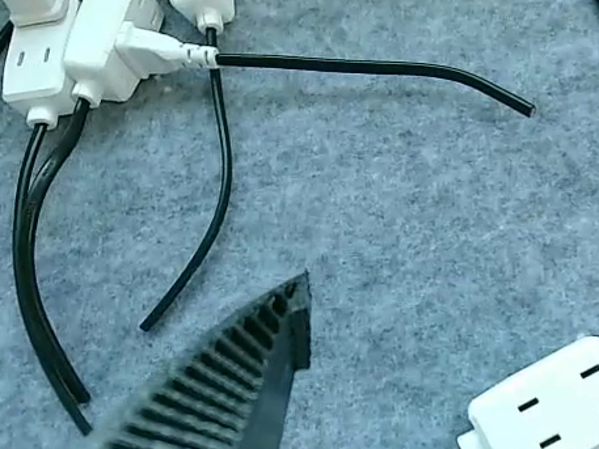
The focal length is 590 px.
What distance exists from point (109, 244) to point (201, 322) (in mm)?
51

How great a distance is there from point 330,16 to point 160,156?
9.3 centimetres

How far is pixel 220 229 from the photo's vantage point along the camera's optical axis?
0.773 ft

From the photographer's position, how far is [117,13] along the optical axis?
24.1 cm

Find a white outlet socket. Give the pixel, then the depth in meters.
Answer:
(555,410), 0.176 meters

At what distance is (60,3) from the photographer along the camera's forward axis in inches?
9.82

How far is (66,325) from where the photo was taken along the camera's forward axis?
23.9cm

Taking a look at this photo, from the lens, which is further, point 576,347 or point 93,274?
point 93,274

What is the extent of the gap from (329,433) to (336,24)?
0.164 m

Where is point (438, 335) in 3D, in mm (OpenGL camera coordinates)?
(49, -39, -208)

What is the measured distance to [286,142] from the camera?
24.1 centimetres

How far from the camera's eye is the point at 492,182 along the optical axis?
217 millimetres

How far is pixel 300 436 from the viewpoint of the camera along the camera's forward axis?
209mm

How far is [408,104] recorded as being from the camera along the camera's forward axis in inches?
9.18

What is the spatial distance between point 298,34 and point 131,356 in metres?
0.147

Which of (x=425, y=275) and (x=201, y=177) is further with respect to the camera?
(x=201, y=177)

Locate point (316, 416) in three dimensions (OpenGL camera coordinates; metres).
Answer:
(0.006, -0.067, -0.210)
